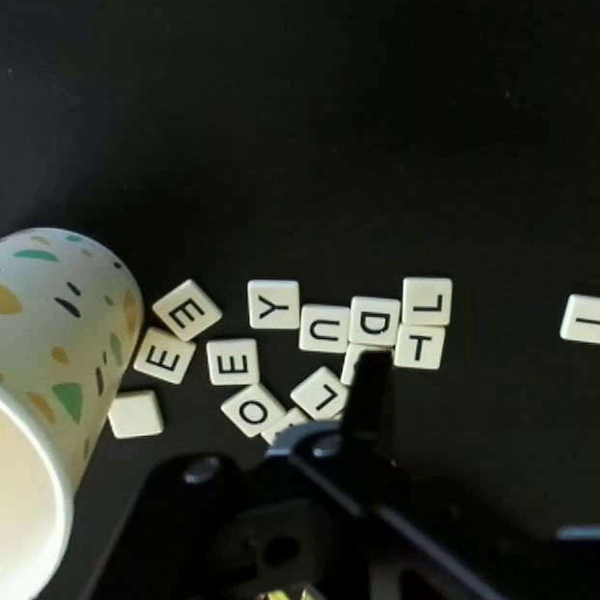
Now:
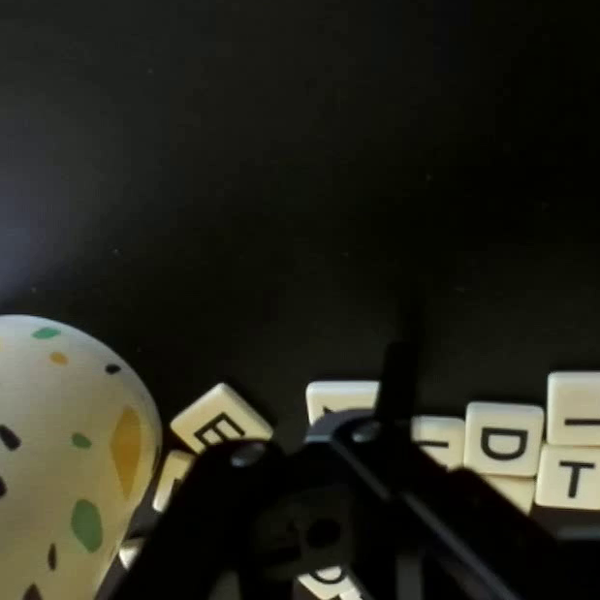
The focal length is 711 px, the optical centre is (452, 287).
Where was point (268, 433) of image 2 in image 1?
[220, 314]
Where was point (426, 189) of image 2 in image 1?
[330, 156]
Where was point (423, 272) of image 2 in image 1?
[327, 208]
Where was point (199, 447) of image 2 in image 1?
[169, 323]
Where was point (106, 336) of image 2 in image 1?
[110, 243]
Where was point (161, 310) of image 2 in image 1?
[151, 226]
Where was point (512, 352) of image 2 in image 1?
[381, 262]
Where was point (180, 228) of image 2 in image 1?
[171, 172]
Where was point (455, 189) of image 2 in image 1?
[348, 157]
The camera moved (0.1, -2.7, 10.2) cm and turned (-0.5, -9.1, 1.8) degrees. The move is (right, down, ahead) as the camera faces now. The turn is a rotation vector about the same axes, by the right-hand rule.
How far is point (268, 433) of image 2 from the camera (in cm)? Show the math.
In image 1: (220, 314)
Lens distortion: small
Without the rotation = (220, 314) rotated by (0.5, 9.1, -1.8) degrees = (341, 312)
Disparity in y = 312 − 433 = -121 px
Pixels from centre = 312 − 287 = 25 px
Depth = (focal length × move down − pixels from centre × move ahead) ÷ disparity = (711 × (-2.7) − 25 × 10.2) ÷ (-121) = (-1919.7 − 255) ÷ (-121) = -2174.7 ÷ (-121) = 18.0 cm
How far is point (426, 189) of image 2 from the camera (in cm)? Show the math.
In image 1: (330, 156)
Lens distortion: small
Without the rotation = (330, 156) rotated by (0.5, 9.1, -1.8) degrees = (440, 154)
Disparity in y = 154 − 189 = -35 px
Pixels from centre = 154 − 287 = -133 px
Depth = (focal length × move down − pixels from centre × move ahead) ÷ disparity = (711 × (-2.7) − (-133) × 10.2) ÷ (-35) = (-1919.7 − (-1356.6)) ÷ (-35) = -563.1 ÷ (-35) = 16.1 cm
